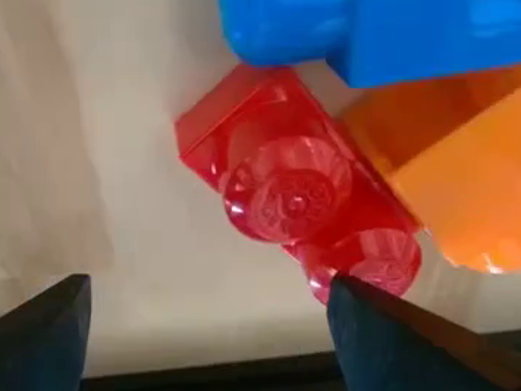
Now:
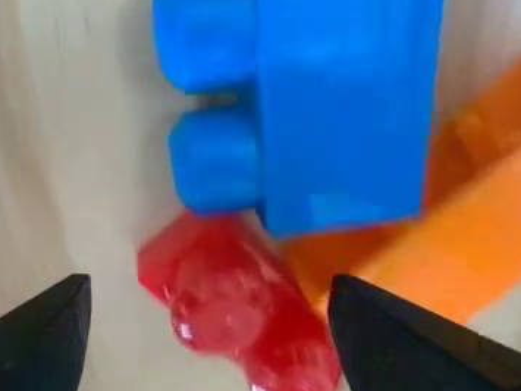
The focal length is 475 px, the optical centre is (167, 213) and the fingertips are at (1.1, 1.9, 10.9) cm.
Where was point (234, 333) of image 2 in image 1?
[296, 218]
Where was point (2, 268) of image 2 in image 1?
[4, 139]
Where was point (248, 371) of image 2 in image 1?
[307, 262]
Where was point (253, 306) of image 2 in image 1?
[325, 180]
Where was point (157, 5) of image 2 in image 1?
out of view
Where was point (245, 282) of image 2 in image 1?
[314, 154]
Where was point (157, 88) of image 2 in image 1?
out of view
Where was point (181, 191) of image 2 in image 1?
[232, 38]
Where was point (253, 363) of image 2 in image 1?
[313, 254]
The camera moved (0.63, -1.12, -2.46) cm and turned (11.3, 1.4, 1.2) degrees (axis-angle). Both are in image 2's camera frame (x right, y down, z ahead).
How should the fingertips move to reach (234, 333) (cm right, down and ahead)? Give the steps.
Match in image 1: (296, 218)
Lens distortion: small
Without the rotation = (296, 218) rotated by (-11.3, -1.4, -1.2) degrees = (287, 310)
Parallax in x = 287 - 234 = 53 px
Pixels from centre = 287 - 167 = 120 px
Depth = (focal length * move right - pixels from centre * move ahead) / parallax = (475 * 0.63 - 120 * (-2.46)) / 53 = (299.25 - (-295.2)) / 53 = 594.45 / 53 = 11.2 cm
Right of the camera = (x - centre x) * depth / focal length = (234 - 167) * 11.2 / 475 = 1.6 cm
Down from the camera = (y - centre y) * depth / focal length = (333 - 213) * 11.2 / 475 = 2.8 cm
From the fingertips = (right, down, depth) - fingertips = (1.6, 2.8, 11.2) - (1.1, 1.9, 10.9) = (0.5, 0.9, 0.3) cm
Between the fingers? maybe
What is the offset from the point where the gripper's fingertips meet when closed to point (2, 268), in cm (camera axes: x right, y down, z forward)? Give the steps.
Match in image 1: (4, 139)
Lens distortion: small
Without the rotation = (4, 139) rotated by (-11.3, -1.4, -1.2) degrees = (-8, 237)
Parallax in y = 237 - 268 = -31 px
Pixels from centre = 237 - 213 = 24 px
Depth = (focal length * move down - pixels from centre * move ahead) / parallax = (475 * (-1.12) - 24 * (-2.46)) / (-31) = (-532 - (-59.04)) / (-31) = -472.96 / (-31) = 15.3 cm
Right of the camera = (x - centre x) * depth / focal length = (2 - 167) * 15.3 / 475 = -5.3 cm
Down from the camera = (y - centre y) * depth / focal length = (268 - 213) * 15.3 / 475 = 1.8 cm
From the fingertips = (right, down, depth) - fingertips = (-5.3, 1.8, 15.3) - (1.1, 1.9, 10.9) = (-6.4, -0.1, 4.4) cm
Between the fingers? no
